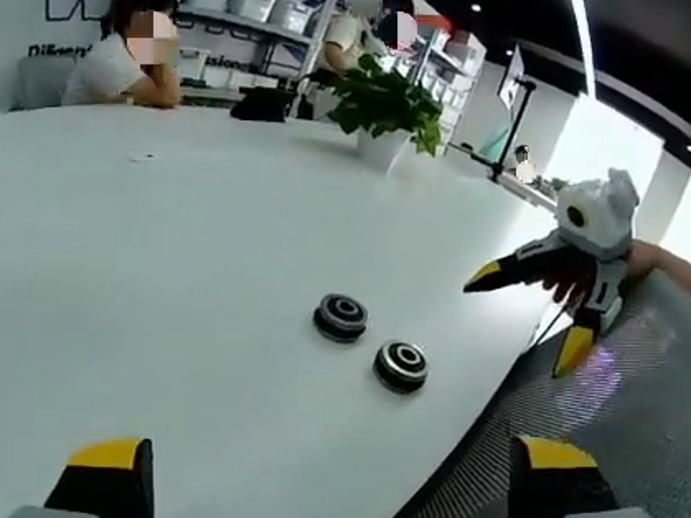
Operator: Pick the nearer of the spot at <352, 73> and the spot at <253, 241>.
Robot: The spot at <253, 241>
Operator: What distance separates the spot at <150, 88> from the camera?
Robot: 0.889 m
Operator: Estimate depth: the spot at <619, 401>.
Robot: 0.172 m
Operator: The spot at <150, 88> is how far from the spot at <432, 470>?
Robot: 1.190 m
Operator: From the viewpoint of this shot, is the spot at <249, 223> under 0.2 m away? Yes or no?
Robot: No
